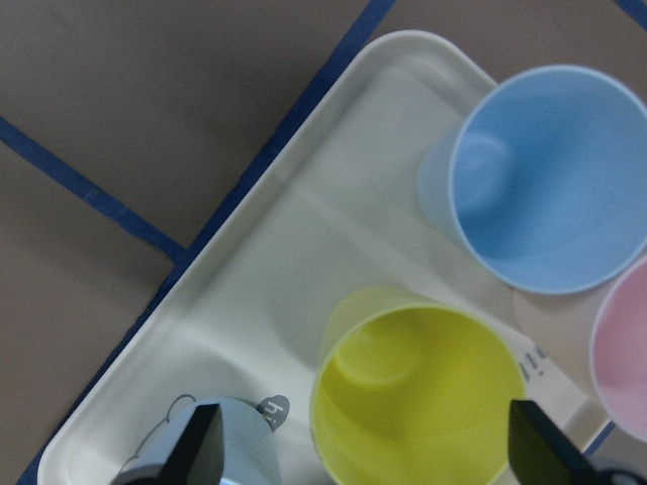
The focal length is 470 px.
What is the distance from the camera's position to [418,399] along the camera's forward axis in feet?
0.700

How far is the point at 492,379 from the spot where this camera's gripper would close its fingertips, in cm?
5.3

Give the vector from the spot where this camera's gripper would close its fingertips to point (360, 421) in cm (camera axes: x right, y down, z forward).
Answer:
(0.3, 2.1, 4.7)

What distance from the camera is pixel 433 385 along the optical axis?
212 millimetres

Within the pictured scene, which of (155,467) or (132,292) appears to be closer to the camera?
(155,467)

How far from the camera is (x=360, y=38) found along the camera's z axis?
231mm

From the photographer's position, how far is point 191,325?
0.776 feet

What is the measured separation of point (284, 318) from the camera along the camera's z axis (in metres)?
0.239

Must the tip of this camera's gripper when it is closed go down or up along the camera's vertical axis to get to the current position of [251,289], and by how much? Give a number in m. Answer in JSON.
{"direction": "up", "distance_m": 0.035}

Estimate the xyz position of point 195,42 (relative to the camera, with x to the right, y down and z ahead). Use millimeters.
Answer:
(-63, -97, 226)

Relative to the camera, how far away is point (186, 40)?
226mm

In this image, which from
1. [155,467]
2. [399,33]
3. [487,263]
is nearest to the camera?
[155,467]

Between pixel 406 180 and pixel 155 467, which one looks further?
pixel 406 180

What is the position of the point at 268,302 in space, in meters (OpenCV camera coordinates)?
(-0.029, 0.029, 0.237)

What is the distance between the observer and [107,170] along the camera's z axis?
229mm

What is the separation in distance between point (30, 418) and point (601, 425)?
0.975ft

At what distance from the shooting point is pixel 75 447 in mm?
237

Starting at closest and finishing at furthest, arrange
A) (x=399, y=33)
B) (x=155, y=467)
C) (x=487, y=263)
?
(x=155, y=467), (x=487, y=263), (x=399, y=33)

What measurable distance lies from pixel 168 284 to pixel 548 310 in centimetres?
17.8

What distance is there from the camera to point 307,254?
236mm

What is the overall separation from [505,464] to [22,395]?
22.9cm

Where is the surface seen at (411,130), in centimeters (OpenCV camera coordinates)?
(4.2, -5.6, 23.3)

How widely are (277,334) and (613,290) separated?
0.491 ft

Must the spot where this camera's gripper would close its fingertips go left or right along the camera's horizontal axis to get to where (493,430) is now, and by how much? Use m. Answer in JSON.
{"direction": "right", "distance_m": 0.050}

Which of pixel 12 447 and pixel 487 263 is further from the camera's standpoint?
pixel 12 447

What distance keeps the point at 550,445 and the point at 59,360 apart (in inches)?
8.88

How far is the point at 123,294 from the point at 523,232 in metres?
0.194
